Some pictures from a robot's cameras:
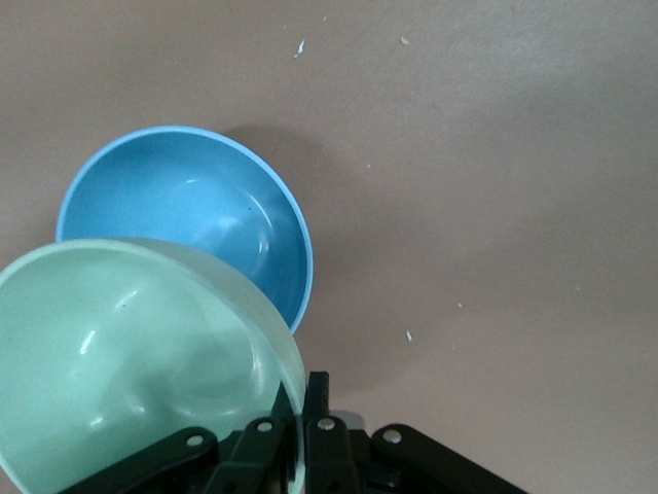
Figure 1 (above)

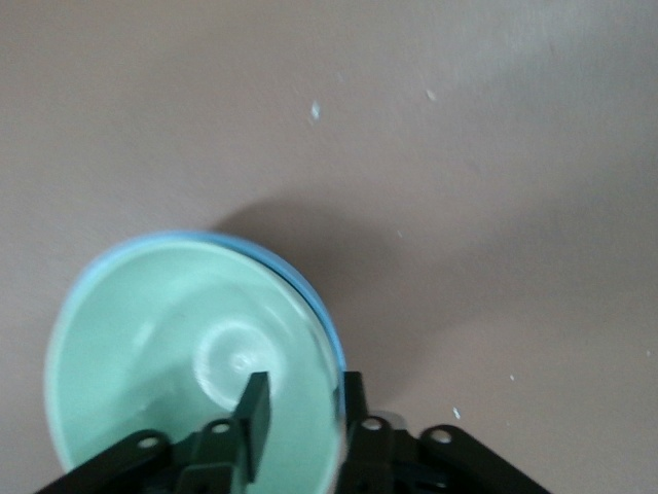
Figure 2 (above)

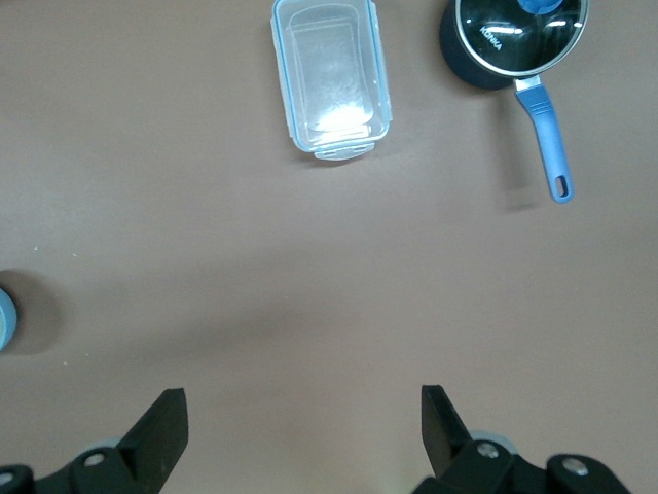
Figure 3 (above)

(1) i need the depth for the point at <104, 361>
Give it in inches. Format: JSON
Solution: {"answer_in": 25.0}
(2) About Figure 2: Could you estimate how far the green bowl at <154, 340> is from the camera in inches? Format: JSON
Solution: {"answer_in": 7.9}
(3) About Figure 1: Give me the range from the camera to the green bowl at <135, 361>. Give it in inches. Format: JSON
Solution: {"answer_in": 7.3}
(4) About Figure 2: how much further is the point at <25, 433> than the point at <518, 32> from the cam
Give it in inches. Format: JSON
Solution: {"answer_in": 3.1}
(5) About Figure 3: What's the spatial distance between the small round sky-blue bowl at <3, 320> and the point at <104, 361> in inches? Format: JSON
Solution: {"answer_in": 5.9}
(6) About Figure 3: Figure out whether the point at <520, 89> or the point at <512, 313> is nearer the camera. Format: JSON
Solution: {"answer": "point at <520, 89>"}
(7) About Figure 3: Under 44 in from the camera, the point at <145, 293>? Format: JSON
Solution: {"answer": true}
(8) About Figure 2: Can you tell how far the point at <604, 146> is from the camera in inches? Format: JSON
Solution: {"answer_in": 7.6}
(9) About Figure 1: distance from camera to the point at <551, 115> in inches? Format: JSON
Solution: {"answer_in": 8.7}
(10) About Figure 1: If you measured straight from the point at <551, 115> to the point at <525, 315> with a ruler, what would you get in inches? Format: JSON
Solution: {"answer_in": 4.7}
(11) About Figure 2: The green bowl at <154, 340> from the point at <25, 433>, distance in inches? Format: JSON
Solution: {"answer_in": 6.1}
